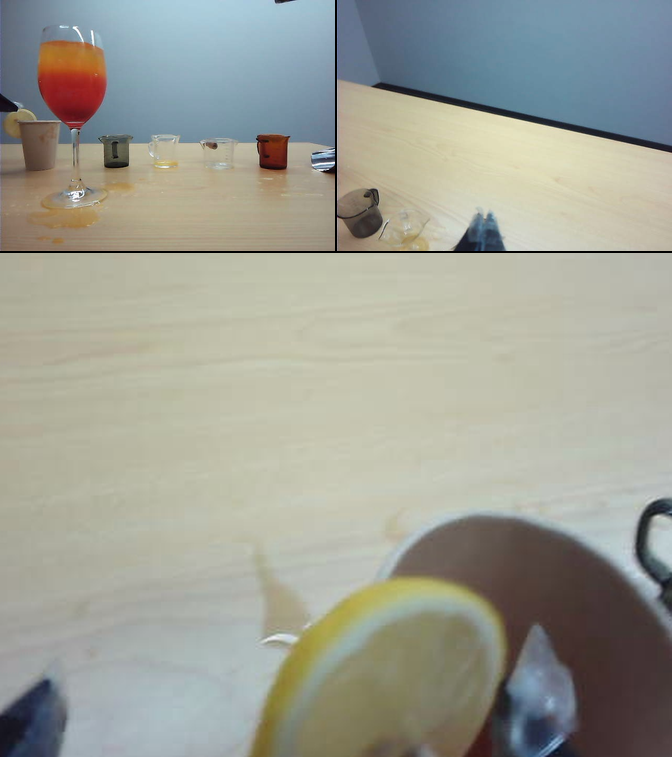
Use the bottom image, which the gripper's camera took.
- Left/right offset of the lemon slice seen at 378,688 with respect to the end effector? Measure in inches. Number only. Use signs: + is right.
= +0.6
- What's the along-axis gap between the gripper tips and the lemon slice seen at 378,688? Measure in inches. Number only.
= 0.6
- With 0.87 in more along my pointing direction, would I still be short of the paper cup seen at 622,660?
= yes
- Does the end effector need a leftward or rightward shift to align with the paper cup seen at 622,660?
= right
